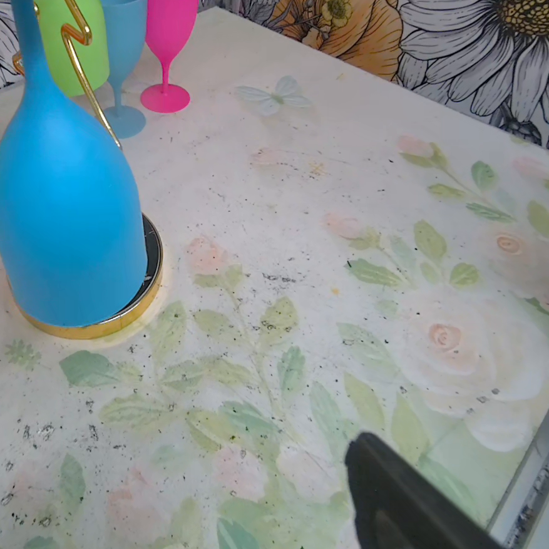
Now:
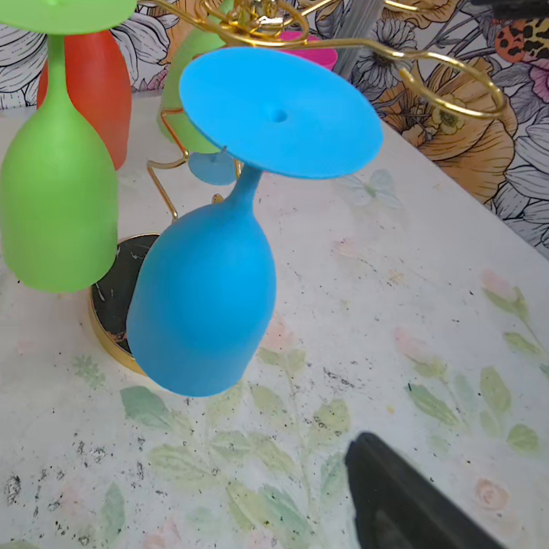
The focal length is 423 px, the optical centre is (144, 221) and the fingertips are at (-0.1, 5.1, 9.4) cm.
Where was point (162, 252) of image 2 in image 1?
out of view
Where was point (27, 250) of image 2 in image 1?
out of view
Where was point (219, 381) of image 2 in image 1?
[113, 297]
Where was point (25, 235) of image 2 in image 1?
out of view
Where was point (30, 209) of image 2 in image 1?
out of view
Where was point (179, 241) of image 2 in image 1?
[8, 155]
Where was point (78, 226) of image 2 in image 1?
out of view
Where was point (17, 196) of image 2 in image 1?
out of view
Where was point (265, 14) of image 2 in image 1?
out of view
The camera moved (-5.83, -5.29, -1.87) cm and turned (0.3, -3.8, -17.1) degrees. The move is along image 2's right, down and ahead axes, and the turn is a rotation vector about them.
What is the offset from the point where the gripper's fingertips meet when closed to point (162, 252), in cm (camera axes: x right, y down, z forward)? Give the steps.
Same point in image 1: out of view, so can't triangulate
Depth: about 22.1 cm
Right of the camera = (x - centre x) * depth / focal length = (162 - 144) * 22.1 / 423 = 0.9 cm
Down from the camera = (y - centre y) * depth / focal length = (252 - 221) * 22.1 / 423 = 1.6 cm
Offset = (right, down, depth) - fingertips = (0.9, 1.6, 22.1) - (-0.1, 5.1, 9.4) = (1.0, -3.5, 12.7) cm
Would the fingertips close on that exact spot? no
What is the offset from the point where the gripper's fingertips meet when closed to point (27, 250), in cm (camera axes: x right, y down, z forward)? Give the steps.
Same point in image 1: out of view, so can't triangulate
Depth: about 26.4 cm
Right of the camera = (x - centre x) * depth / focal length = (27 - 144) * 26.4 / 423 = -7.3 cm
Down from the camera = (y - centre y) * depth / focal length = (250 - 221) * 26.4 / 423 = 1.8 cm
Offset = (right, down, depth) - fingertips = (-7.3, 1.8, 26.4) - (-0.1, 5.1, 9.4) = (-7.2, -3.3, 17.0) cm
Would the fingertips close on that exact spot? no
